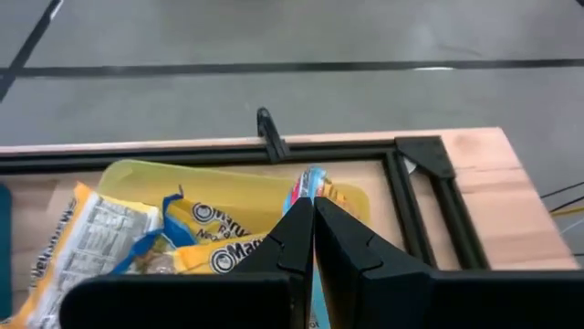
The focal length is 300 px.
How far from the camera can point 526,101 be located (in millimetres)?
1660

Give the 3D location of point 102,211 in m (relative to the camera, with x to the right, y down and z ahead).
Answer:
(-0.157, 0.041, 0.246)

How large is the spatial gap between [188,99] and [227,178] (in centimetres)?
139.9

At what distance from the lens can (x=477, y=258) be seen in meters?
0.305

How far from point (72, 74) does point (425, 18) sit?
2.244 metres

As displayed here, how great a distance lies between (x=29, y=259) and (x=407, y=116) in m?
1.563

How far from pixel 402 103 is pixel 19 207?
1604 millimetres

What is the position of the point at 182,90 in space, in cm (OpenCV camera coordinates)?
(-58.3, -38.2, 157.8)

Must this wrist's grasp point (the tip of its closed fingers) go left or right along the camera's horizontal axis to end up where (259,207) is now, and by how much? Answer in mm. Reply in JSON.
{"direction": "left", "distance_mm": 41}

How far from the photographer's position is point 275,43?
6.019ft

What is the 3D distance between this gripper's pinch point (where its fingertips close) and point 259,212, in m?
0.182

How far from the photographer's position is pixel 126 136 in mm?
1402

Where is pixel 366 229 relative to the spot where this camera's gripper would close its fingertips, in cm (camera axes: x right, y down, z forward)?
(0.9, -0.1, -3.2)

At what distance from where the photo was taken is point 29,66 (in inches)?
64.32

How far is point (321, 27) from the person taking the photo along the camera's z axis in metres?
1.943

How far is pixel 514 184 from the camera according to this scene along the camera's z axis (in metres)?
0.365

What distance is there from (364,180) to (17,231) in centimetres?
38.6

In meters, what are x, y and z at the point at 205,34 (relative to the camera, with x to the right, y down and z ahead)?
(-0.537, -0.803, 1.852)

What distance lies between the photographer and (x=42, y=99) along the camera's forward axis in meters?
1.506

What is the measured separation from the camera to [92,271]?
0.225 meters

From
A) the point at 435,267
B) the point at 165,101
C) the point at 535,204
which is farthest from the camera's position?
the point at 165,101

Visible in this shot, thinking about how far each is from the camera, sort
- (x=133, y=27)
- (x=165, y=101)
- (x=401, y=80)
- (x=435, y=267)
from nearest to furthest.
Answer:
1. (x=435, y=267)
2. (x=165, y=101)
3. (x=401, y=80)
4. (x=133, y=27)

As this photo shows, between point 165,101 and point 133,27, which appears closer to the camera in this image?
point 165,101

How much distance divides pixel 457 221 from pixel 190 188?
0.283 meters

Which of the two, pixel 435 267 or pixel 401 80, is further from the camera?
pixel 401 80

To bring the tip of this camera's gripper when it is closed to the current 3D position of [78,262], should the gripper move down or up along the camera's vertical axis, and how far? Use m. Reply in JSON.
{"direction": "down", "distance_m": 0.057}

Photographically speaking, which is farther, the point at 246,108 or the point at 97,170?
the point at 246,108
